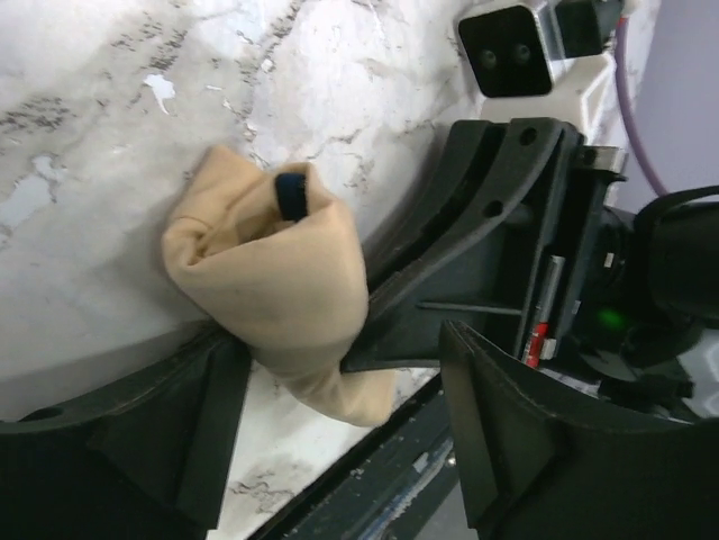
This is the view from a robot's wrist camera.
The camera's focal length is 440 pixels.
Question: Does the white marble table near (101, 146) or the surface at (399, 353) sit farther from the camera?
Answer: the surface at (399, 353)

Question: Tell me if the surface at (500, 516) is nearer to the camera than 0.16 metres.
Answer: yes

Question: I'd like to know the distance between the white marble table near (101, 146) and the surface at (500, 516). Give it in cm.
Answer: 12.1 centimetres

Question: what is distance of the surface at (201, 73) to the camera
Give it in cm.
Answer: 11.9 centimetres

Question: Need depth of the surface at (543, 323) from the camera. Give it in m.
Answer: 0.187 metres

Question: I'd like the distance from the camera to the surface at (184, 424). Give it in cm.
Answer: 9.4 centimetres

